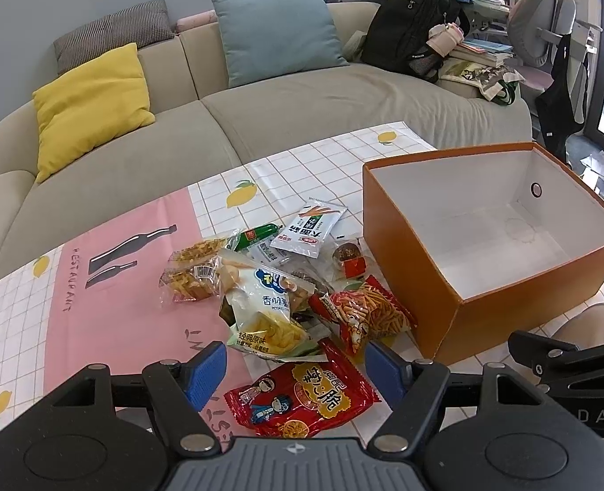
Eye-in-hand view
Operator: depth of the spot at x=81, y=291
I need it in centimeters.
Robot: Somewhere near 43.6 centimeters.
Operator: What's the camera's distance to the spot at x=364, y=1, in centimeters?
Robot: Looks like 130.4 centimeters.
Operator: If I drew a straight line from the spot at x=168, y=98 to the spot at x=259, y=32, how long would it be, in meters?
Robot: About 0.409 meters.
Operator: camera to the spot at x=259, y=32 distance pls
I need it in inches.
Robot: It's 39.5 inches away.
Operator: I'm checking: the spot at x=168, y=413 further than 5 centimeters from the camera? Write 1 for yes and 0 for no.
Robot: 1
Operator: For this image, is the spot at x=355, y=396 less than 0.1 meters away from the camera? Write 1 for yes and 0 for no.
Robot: 0
